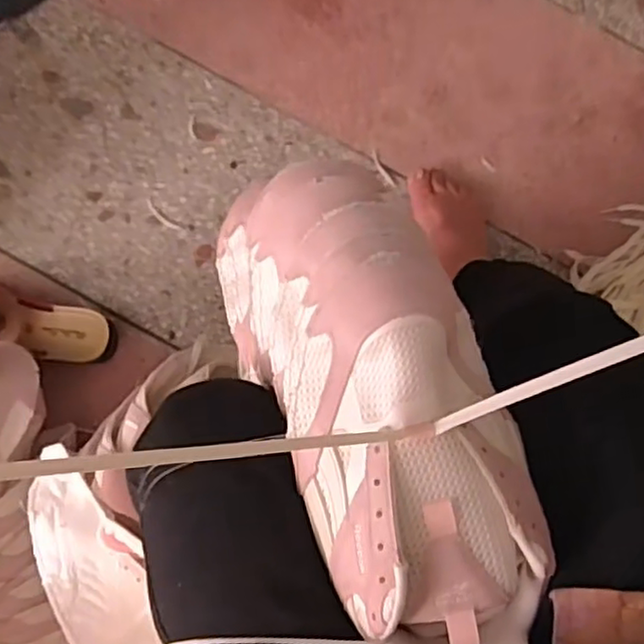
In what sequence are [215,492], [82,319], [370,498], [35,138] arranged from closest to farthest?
[370,498]
[215,492]
[82,319]
[35,138]

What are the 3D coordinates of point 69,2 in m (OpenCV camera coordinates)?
(-0.307, -0.389, 0.937)

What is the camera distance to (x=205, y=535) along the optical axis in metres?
0.378

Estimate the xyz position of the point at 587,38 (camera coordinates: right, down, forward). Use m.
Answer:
(0.336, -0.351, 0.871)

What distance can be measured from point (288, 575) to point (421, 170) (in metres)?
0.578

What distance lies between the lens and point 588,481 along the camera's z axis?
0.362 meters

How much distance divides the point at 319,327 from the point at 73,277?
578mm

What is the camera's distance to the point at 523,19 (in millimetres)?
878

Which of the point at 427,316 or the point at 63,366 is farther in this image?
the point at 63,366

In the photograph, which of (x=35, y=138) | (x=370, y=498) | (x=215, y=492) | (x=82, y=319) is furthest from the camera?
(x=35, y=138)

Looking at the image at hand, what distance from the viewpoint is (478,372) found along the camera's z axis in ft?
1.292

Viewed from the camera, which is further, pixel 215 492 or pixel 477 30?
pixel 477 30

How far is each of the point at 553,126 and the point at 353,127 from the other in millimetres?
251

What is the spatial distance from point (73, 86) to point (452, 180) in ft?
1.584

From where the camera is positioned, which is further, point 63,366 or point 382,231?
point 63,366

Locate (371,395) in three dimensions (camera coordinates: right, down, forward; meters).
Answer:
(0.027, 0.040, 0.353)

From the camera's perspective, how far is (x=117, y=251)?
863mm

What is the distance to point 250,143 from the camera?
877mm

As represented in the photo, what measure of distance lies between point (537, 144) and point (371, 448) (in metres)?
0.633

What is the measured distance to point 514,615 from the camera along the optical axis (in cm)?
37.1

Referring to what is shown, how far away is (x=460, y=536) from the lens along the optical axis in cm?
33.5

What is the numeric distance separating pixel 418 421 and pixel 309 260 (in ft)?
0.369

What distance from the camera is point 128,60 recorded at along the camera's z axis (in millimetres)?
914
